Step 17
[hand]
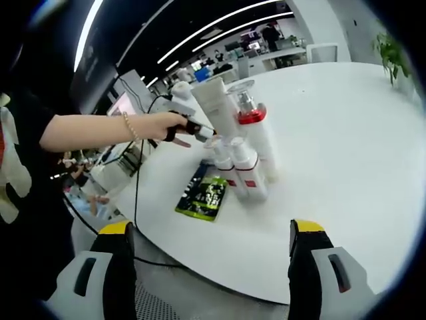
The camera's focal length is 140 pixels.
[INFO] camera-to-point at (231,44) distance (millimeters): 3832
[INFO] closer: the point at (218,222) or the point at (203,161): point at (218,222)
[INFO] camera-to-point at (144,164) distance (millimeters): 647
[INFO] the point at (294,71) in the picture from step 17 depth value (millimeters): 613
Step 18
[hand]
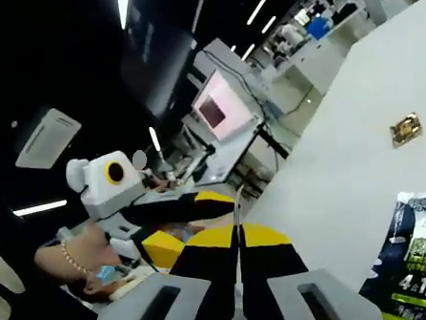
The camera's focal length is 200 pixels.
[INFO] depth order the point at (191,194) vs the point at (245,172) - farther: point at (245,172)
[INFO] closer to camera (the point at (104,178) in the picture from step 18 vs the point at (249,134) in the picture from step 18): point at (104,178) in the picture from step 18
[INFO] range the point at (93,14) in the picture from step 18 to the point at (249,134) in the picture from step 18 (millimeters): 2238
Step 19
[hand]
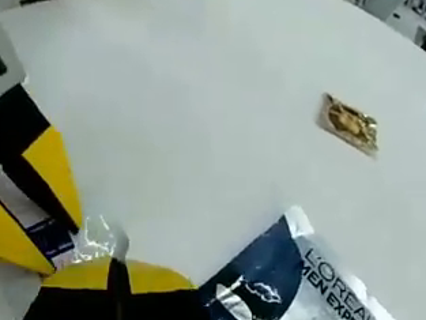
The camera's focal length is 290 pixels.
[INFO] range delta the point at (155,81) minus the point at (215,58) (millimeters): -51
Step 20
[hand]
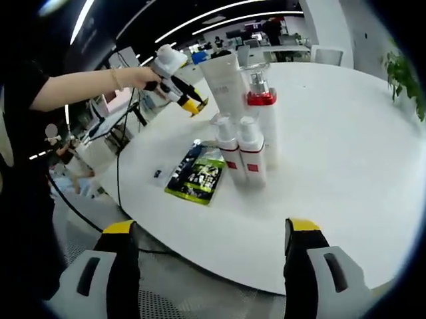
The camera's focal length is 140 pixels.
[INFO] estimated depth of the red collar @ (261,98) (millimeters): 155
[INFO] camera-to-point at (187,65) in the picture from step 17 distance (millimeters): 4390
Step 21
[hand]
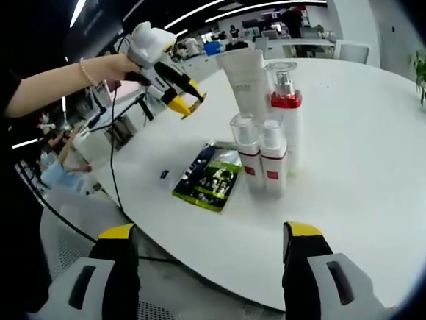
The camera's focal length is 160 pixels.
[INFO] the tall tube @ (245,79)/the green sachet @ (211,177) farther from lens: green sachet
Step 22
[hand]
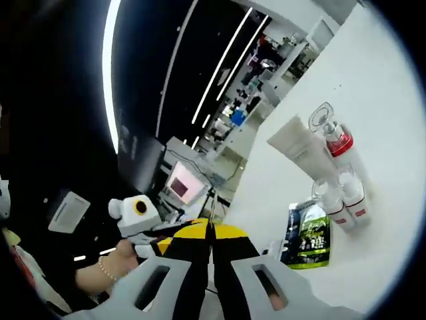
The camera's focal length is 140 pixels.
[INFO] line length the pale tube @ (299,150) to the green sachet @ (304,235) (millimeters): 177
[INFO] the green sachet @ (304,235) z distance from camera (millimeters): 199
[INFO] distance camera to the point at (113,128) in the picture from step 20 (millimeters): 533
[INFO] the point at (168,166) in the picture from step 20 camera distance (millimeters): 343
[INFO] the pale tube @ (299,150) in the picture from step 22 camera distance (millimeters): 152
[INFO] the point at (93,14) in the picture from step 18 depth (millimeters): 1502
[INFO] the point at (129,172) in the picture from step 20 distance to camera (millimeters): 401
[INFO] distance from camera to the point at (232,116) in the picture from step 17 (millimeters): 194
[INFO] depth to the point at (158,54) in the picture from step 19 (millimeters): 265
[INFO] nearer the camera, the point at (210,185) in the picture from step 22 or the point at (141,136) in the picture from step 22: point at (141,136) in the picture from step 22
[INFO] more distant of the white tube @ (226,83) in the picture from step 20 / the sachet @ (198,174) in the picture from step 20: sachet
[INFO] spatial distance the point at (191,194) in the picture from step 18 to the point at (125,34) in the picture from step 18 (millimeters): 789
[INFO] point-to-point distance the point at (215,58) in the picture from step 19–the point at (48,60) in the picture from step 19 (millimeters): 165
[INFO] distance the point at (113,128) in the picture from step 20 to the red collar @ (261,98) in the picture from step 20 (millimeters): 647
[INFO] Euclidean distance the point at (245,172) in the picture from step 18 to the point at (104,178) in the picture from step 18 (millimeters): 1563
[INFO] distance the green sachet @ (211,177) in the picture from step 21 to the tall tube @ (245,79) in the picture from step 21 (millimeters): 178
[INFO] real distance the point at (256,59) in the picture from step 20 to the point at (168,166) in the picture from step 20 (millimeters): 2230
